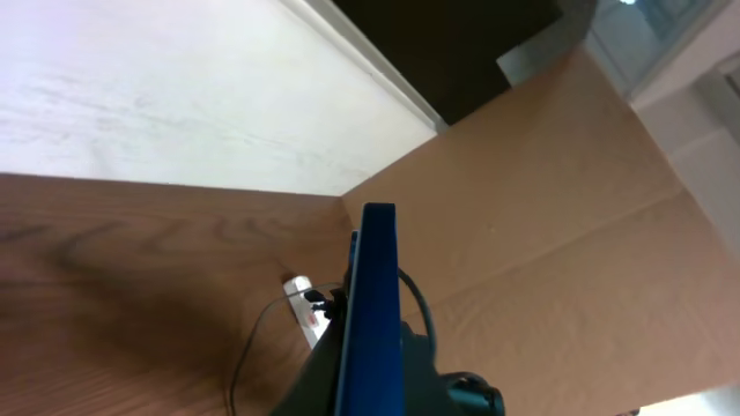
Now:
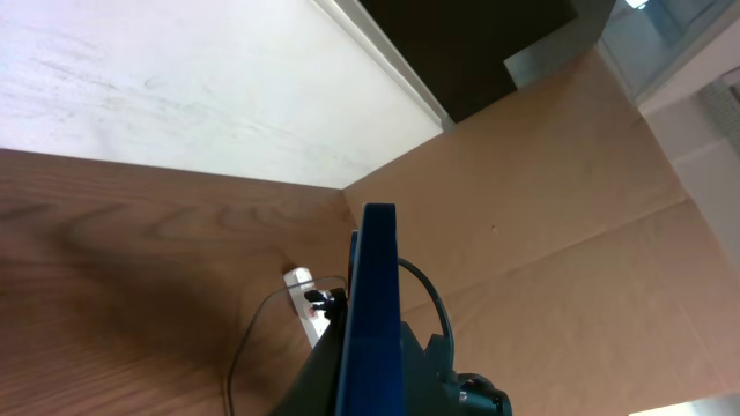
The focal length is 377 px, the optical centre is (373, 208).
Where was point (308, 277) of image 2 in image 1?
[307, 285]
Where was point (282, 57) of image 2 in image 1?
[269, 70]
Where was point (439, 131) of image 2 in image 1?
[433, 134]
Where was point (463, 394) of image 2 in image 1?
[454, 392]
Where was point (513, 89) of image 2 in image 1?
[507, 88]
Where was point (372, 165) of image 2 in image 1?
[369, 171]
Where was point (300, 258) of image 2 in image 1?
[298, 266]
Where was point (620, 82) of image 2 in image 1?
[609, 77]
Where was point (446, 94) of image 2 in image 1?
[438, 97]
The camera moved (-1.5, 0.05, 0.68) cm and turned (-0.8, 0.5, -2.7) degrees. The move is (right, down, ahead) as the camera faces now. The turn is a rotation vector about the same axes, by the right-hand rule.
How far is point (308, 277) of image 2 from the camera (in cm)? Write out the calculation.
Same point in image 1: (307, 285)
Lens distortion: small
Corrected for the turn = (307, 285) rotated by (0.8, -0.5, 2.7) degrees = (300, 276)
Disparity in x = 300 − 308 = -8 px, too small to triangulate
Depth by eye ≈ 74.7 cm
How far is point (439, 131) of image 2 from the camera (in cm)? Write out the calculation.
Same point in image 1: (433, 134)
Lens distortion: small
Corrected for the turn = (433, 134) rotated by (0.8, -0.5, 2.7) degrees = (433, 131)
Disparity in x = 433 − 439 = -6 px, too small to triangulate
Depth by eye ≈ 101.5 cm
